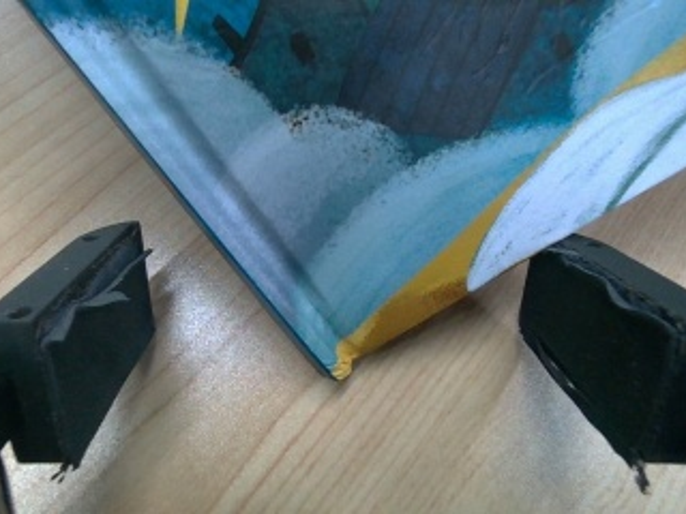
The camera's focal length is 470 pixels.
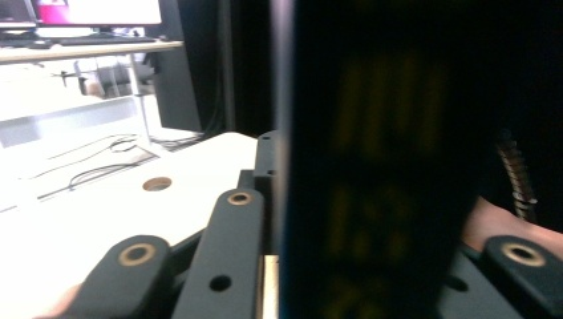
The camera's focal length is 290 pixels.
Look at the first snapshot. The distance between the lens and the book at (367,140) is 88 millimetres.
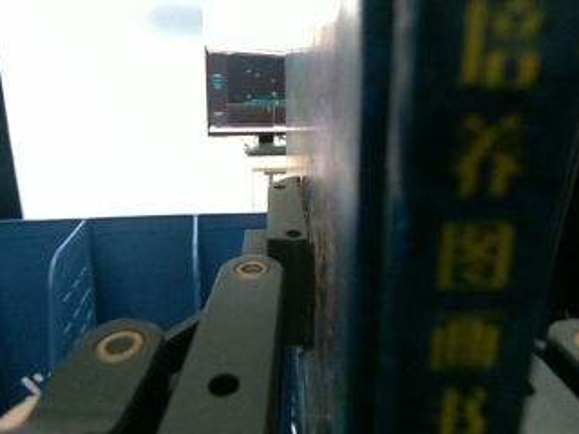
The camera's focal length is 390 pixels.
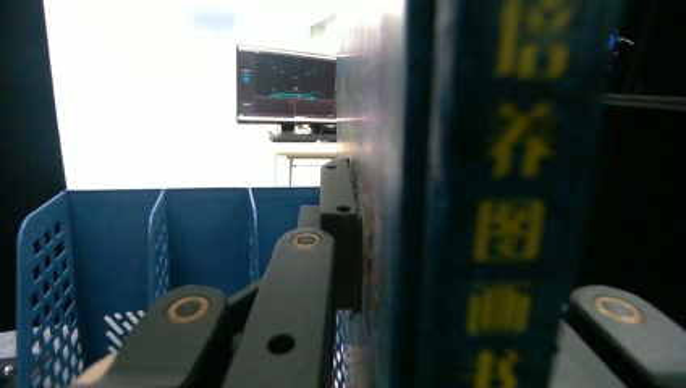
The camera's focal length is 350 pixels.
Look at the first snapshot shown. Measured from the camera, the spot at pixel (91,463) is 85 millimetres away.
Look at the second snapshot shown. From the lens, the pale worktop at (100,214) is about 409 millimetres away.
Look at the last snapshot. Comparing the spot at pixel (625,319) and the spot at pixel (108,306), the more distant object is the spot at pixel (108,306).
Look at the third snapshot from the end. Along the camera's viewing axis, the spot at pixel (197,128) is 1918 millimetres out.
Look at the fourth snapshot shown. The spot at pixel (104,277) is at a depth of 349 millimetres.
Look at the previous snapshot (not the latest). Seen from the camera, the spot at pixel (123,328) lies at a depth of 68 millimetres.
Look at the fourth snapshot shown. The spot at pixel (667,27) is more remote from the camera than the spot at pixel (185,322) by 1453 millimetres.
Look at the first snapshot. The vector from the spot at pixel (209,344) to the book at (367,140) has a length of 53 millimetres.
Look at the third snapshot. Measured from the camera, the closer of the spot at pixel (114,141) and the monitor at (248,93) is the spot at pixel (114,141).
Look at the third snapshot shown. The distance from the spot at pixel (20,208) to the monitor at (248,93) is 965 millimetres.
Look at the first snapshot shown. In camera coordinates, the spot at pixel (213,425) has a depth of 91 millimetres.
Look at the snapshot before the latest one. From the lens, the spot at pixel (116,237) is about 309 millimetres away.
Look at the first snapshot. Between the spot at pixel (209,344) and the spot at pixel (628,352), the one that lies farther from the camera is the spot at pixel (209,344).
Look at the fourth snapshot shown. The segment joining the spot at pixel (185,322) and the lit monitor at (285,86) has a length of 1790 millimetres.
